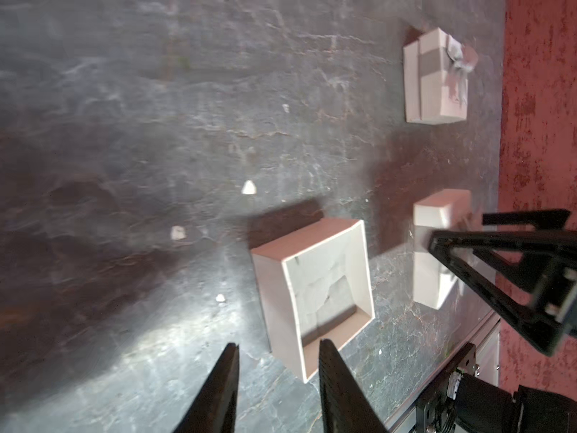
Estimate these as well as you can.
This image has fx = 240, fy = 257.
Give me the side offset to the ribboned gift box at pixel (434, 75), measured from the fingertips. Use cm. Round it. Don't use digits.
Right: fifteen centimetres.
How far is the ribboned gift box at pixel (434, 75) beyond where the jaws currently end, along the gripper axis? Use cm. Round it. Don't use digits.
Twenty-one centimetres.
